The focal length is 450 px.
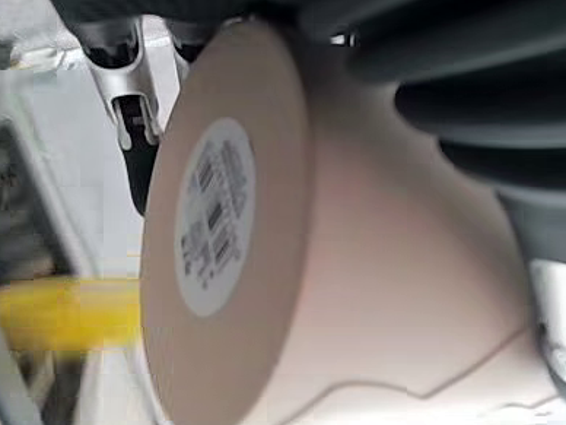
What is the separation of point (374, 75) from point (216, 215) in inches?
1.55

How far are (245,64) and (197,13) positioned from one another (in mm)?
13

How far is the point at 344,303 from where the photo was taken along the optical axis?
0.245ft

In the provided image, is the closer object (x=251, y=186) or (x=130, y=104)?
(x=251, y=186)

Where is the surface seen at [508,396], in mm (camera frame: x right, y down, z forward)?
(44, 36, 89)

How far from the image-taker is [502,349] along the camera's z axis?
8.7 centimetres

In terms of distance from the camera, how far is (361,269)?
7.4cm

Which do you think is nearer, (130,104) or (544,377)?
(544,377)

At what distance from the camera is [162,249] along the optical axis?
0.360ft

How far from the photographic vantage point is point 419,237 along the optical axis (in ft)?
0.253

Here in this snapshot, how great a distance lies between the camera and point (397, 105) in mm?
70

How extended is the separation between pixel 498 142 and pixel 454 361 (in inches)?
1.75

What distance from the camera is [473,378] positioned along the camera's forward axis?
0.087 m

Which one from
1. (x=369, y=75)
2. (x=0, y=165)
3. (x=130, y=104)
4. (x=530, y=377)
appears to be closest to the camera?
(x=369, y=75)

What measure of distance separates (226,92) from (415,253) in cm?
4.6

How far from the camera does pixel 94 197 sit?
2.303 feet

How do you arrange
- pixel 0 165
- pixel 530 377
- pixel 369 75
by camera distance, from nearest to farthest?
pixel 369 75 < pixel 530 377 < pixel 0 165

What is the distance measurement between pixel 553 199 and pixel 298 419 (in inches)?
2.11

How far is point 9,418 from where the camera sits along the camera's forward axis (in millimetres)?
215

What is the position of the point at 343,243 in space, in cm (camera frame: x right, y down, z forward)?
(0.9, 0.5, 7.2)

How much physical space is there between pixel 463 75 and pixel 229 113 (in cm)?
4.2

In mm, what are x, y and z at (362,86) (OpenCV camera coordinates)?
(12, -20, 73)
